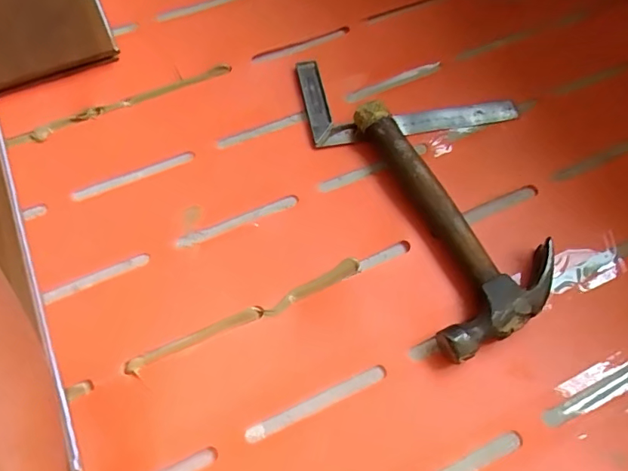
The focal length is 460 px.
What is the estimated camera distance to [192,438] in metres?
0.399

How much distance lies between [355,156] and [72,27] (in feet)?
1.287

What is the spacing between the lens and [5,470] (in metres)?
0.257

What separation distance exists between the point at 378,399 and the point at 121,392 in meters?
0.230

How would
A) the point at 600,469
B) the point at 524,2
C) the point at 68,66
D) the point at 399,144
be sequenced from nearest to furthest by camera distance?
the point at 600,469, the point at 399,144, the point at 68,66, the point at 524,2

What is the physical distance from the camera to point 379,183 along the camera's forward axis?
1.612 feet

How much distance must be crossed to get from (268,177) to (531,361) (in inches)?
12.90

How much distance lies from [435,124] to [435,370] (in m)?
0.276

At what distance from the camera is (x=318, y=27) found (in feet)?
2.222

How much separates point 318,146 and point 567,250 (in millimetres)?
284

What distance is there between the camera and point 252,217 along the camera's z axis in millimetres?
494

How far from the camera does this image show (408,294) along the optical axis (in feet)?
1.497

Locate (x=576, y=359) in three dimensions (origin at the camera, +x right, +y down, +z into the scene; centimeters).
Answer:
(24.7, 11.7, 43.6)

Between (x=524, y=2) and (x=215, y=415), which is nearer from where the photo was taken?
(x=215, y=415)

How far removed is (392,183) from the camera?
484 millimetres

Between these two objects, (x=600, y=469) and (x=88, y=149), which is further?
(x=88, y=149)

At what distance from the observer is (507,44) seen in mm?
583

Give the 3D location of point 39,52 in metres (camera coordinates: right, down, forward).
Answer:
(-0.334, -0.223, 0.564)

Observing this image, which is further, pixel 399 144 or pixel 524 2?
pixel 524 2

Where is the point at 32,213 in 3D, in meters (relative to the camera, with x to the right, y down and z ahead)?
(-0.297, -0.024, 0.489)

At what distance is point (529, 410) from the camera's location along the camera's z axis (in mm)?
414

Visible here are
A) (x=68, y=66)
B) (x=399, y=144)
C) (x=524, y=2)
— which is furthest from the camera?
(x=524, y=2)

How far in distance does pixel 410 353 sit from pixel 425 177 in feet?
0.578
